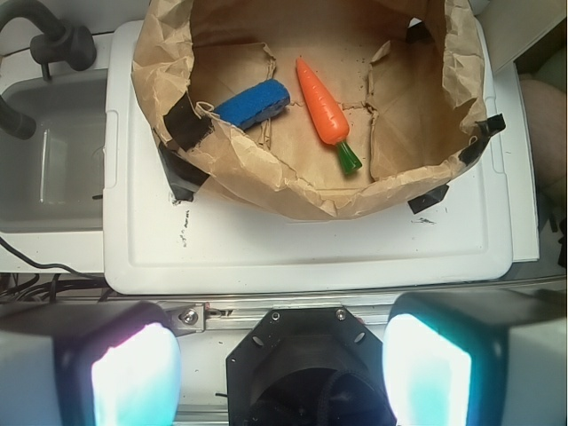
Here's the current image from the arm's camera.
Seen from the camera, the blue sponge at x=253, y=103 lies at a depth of 0.27 m.
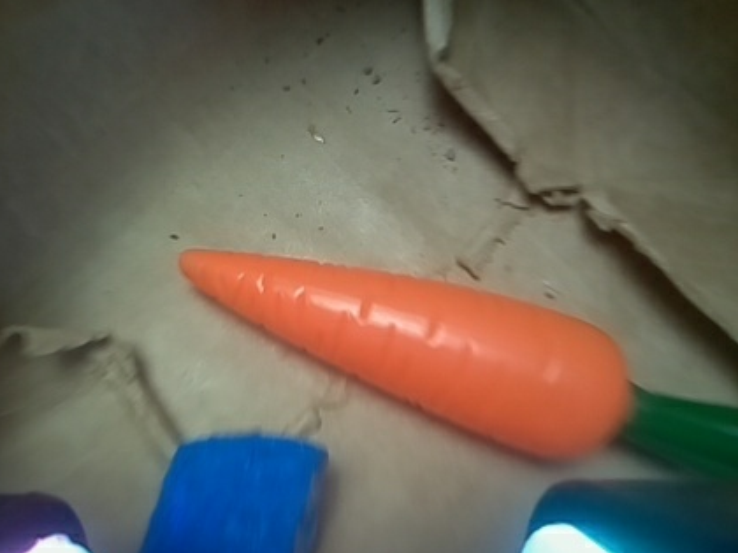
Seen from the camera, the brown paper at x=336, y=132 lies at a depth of 0.15 m.
